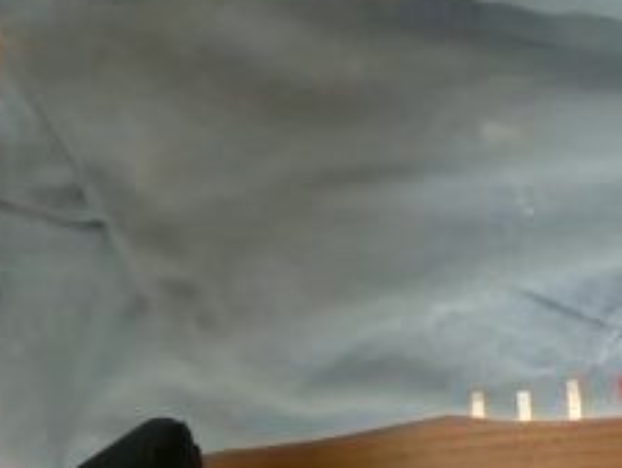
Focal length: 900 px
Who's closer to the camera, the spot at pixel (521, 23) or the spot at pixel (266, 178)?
the spot at pixel (521, 23)
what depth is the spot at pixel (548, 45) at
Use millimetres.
219 millimeters
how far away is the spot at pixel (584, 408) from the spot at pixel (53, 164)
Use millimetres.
173 millimeters
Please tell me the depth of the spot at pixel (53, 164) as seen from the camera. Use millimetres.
257 millimeters
